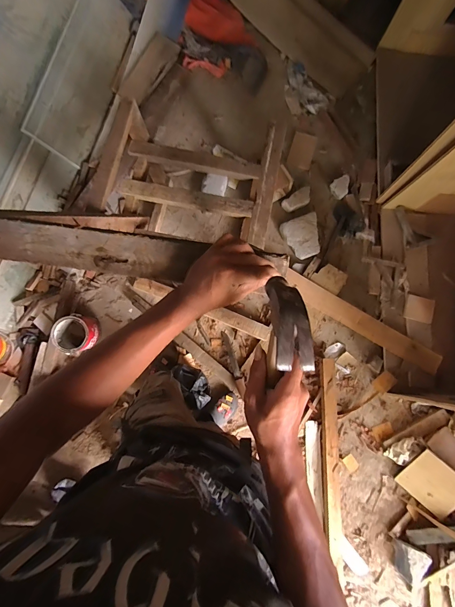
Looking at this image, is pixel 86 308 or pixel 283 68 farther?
pixel 283 68

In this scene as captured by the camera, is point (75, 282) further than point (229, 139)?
No

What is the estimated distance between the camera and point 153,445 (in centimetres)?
48.2

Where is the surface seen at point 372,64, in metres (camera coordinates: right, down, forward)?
(0.777, -1.278, 1.608)

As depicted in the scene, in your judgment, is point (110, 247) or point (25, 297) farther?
point (25, 297)

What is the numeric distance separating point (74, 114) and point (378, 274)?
1.667 metres

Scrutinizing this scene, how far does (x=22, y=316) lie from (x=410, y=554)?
1.942 meters

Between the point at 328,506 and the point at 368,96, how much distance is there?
6.510 ft

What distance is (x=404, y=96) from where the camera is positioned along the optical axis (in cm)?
148.8

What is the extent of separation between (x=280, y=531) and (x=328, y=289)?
1.227m

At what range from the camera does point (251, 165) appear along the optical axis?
46.68 inches

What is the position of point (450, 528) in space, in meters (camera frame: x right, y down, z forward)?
(0.918, 0.925, 1.235)

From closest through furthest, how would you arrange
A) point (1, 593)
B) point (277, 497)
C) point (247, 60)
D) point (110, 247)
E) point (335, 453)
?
point (1, 593) < point (277, 497) < point (110, 247) < point (335, 453) < point (247, 60)

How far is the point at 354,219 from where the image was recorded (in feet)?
4.920

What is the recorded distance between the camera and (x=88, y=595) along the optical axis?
176 mm

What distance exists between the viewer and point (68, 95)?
1437mm

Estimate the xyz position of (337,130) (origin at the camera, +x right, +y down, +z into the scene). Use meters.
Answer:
(0.577, -0.905, 1.576)

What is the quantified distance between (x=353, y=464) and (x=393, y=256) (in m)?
0.976

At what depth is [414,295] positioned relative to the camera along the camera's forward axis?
4.582ft

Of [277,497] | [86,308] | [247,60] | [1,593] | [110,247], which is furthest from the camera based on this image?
[247,60]

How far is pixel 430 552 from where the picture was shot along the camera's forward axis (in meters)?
1.257

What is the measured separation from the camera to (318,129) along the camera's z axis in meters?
1.588

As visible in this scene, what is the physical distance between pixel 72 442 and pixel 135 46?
199.1cm
